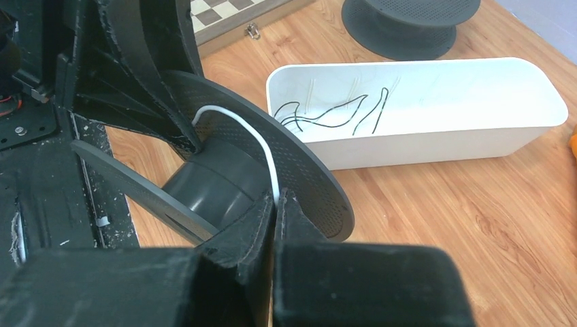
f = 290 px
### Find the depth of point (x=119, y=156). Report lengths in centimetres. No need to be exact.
35 centimeters.

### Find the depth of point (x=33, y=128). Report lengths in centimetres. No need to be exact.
35 centimeters.

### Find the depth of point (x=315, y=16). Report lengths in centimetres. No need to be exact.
49 centimeters.

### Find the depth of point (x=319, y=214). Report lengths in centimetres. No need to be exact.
20 centimeters.

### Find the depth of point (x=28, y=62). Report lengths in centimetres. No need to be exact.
14 centimeters.

